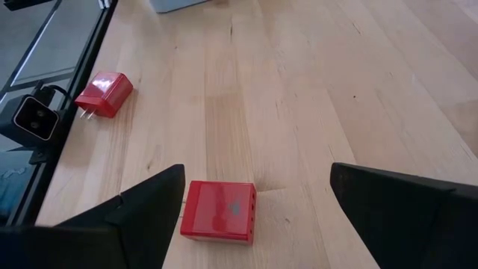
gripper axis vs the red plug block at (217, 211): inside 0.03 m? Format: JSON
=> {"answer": false}
